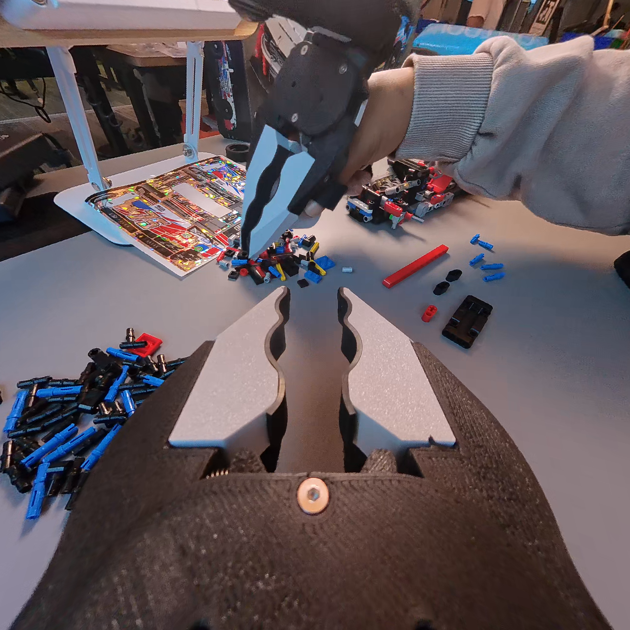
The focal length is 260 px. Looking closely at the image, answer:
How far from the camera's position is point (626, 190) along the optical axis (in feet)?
0.70

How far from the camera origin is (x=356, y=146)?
0.20 metres

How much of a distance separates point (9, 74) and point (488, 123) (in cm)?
170.2

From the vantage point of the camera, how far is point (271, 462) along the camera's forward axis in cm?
15.1

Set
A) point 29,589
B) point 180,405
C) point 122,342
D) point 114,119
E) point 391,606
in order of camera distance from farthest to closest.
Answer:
1. point 114,119
2. point 122,342
3. point 29,589
4. point 180,405
5. point 391,606

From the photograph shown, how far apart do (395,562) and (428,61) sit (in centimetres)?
28.6

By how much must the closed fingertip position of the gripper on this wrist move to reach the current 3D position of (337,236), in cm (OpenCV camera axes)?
(2.6, -7.6, 15.2)

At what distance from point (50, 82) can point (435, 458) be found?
4.37m

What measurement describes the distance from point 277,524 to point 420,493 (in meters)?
0.03

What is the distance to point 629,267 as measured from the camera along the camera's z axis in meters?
0.28

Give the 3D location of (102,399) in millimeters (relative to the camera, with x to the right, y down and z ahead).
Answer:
(-131, 52, 163)

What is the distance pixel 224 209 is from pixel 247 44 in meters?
0.28

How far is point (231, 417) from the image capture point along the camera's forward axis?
6.8 centimetres

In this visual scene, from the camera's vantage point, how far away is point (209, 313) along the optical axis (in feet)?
0.72

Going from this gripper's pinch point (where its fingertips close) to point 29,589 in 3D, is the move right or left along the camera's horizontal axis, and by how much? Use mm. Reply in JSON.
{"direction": "left", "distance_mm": 122}

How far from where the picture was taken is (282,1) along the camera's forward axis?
12.5 centimetres

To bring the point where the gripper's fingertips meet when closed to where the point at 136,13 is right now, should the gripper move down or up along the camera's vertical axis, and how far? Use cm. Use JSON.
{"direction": "up", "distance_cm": 21.5}

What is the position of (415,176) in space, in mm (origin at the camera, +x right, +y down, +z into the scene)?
(121, -168, 320)

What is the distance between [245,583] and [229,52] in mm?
577

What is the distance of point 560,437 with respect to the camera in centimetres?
17.0

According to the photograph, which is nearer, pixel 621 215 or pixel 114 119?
pixel 621 215

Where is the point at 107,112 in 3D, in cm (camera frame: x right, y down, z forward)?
(-104.7, -102.5, 133.6)

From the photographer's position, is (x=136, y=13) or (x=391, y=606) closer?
(x=391, y=606)

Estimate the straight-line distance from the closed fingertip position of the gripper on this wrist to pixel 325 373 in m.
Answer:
0.07

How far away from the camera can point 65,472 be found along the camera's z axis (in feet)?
0.45

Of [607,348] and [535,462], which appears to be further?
[607,348]

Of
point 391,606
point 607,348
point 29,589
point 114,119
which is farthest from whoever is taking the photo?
point 114,119
